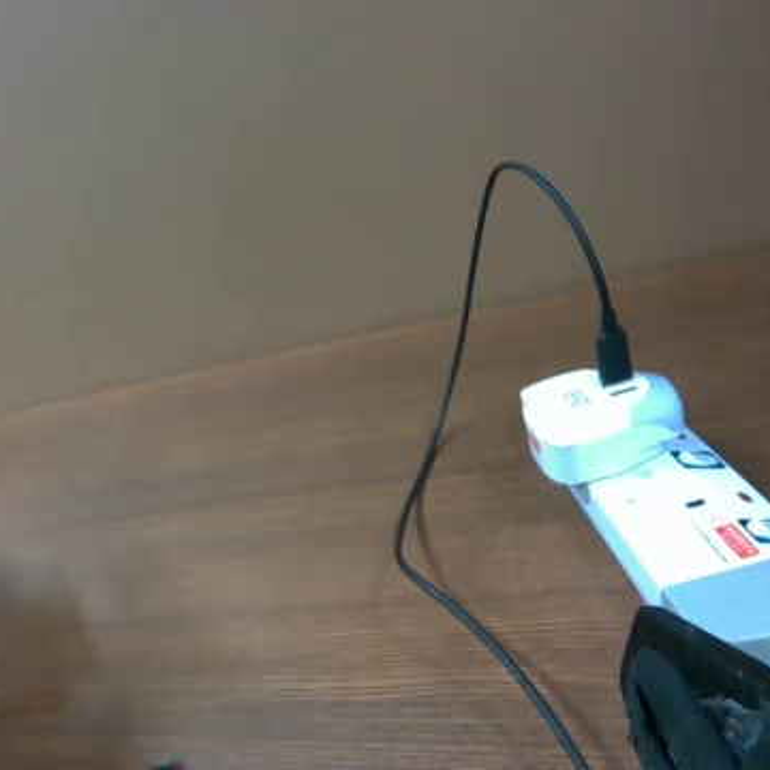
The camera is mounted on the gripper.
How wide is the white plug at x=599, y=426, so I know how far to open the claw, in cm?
around 7 centimeters
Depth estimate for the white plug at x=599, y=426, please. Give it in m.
around 0.32 meters
